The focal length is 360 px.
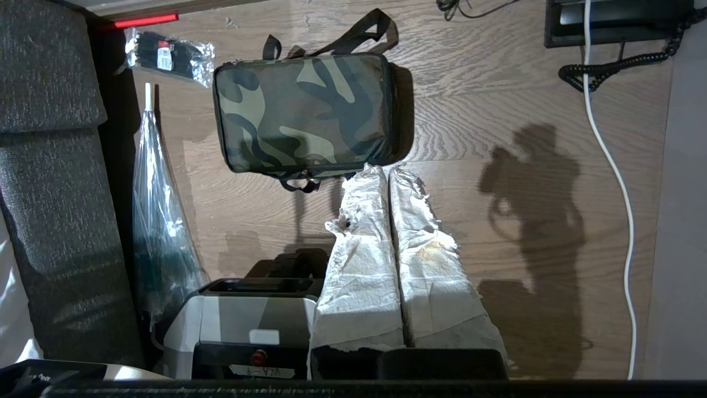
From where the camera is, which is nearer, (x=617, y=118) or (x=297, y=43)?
(x=617, y=118)

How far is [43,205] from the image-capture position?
2.289ft

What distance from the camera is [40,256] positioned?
0.689m

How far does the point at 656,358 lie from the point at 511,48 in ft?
2.324

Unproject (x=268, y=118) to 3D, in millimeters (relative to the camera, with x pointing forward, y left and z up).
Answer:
(639, 155, 149)

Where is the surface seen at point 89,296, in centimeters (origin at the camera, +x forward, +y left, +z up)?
(78.4, 58.8, -20.9)

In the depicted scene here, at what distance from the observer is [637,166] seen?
68.7cm

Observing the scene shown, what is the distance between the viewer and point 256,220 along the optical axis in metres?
0.894

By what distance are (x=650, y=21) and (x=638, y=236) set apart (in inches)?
15.83

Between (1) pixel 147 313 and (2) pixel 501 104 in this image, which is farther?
(1) pixel 147 313

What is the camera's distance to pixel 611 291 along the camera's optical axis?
0.752m

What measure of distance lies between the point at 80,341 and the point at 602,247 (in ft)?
3.689

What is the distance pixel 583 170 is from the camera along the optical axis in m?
0.708

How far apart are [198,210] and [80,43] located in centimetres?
43.5

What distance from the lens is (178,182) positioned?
0.922m

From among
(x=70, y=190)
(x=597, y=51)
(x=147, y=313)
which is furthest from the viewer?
(x=147, y=313)

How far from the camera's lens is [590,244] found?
737 millimetres

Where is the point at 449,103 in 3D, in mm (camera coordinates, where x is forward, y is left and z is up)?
(740, -196, 203)

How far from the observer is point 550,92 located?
69.4 cm

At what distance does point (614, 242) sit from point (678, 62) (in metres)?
0.349

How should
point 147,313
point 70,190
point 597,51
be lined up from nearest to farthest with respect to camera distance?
point 597,51 → point 70,190 → point 147,313

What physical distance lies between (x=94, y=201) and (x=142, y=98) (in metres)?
0.280
